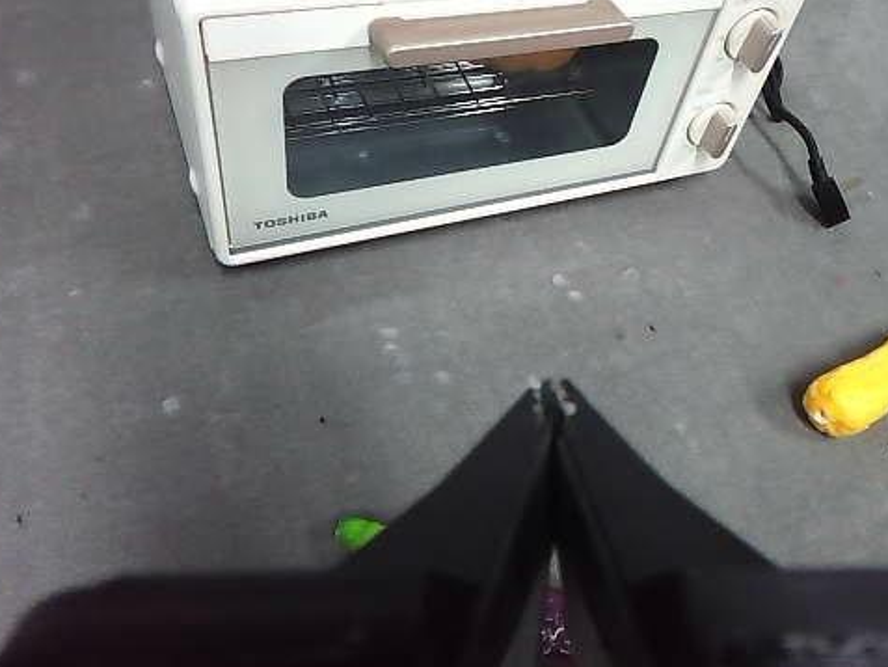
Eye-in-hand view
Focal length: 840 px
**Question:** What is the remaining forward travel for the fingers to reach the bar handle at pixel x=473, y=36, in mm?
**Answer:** 318

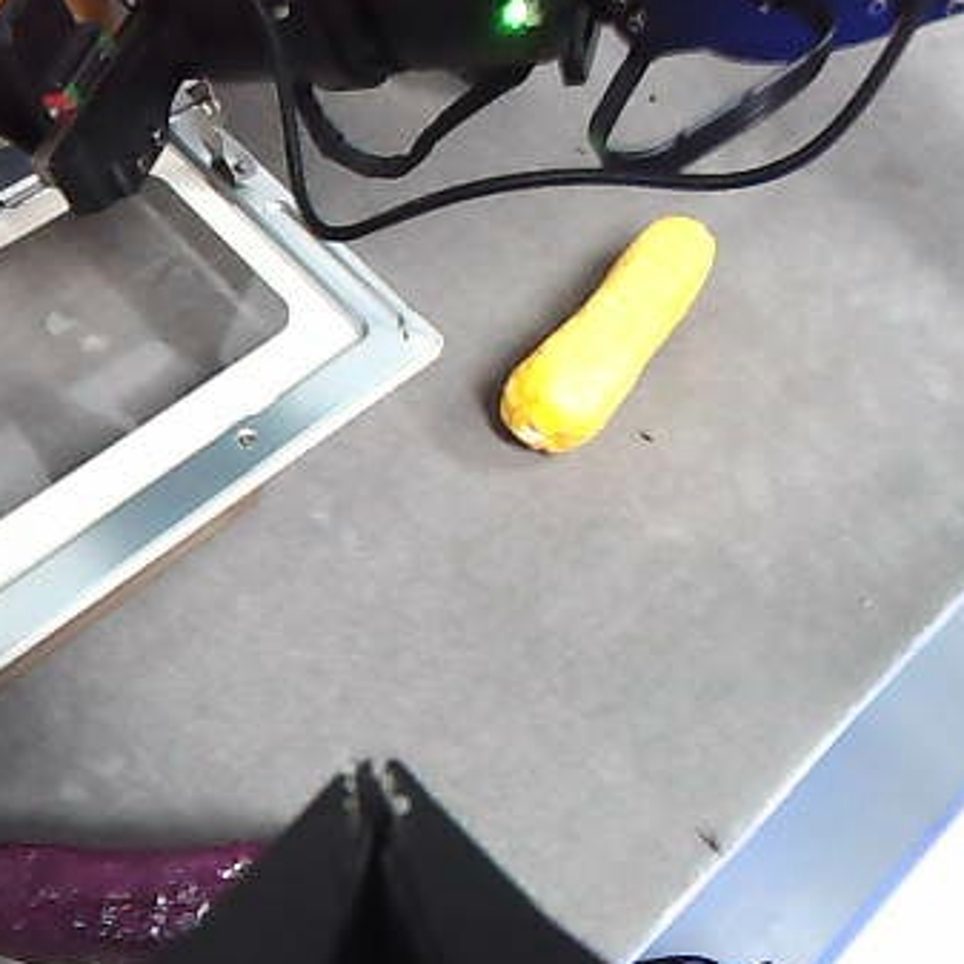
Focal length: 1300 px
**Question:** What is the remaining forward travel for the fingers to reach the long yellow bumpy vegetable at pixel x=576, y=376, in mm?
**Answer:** 377

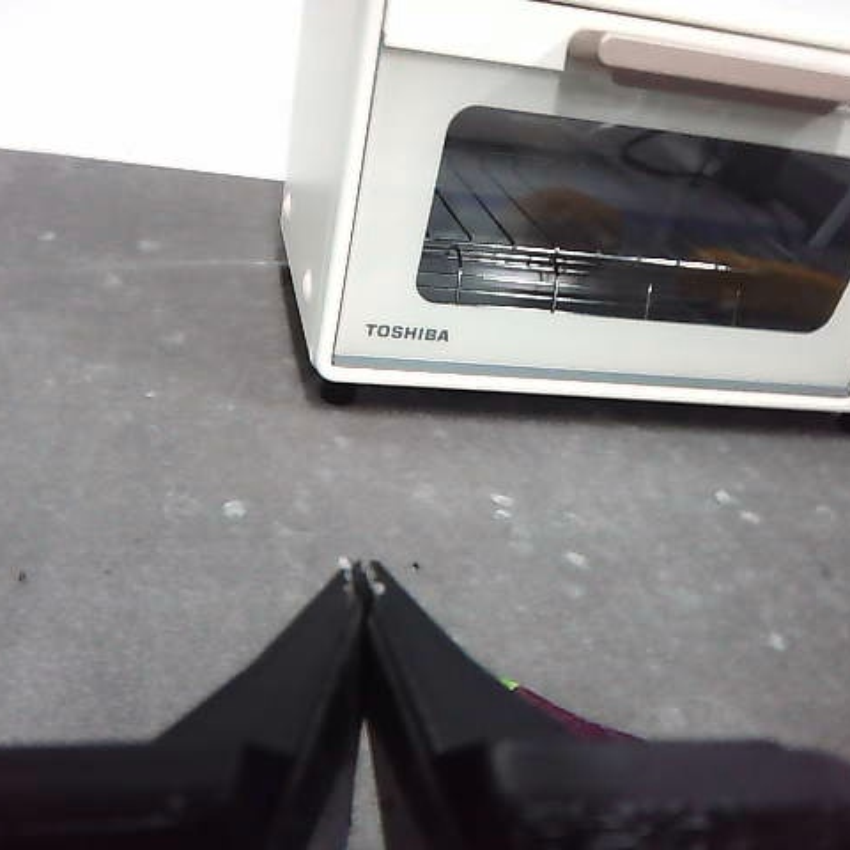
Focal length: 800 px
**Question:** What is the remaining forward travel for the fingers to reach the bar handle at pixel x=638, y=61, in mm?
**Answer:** 228

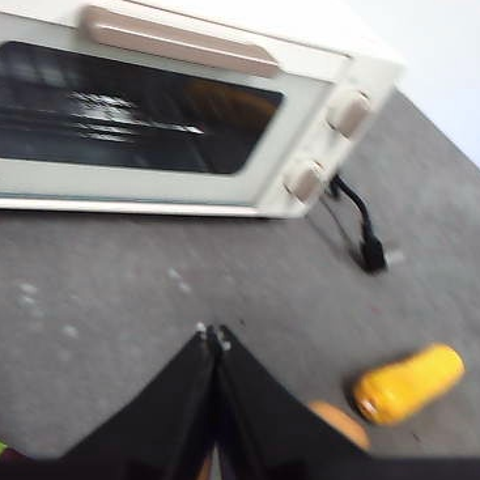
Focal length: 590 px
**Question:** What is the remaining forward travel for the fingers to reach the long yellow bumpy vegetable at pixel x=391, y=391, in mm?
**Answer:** 274

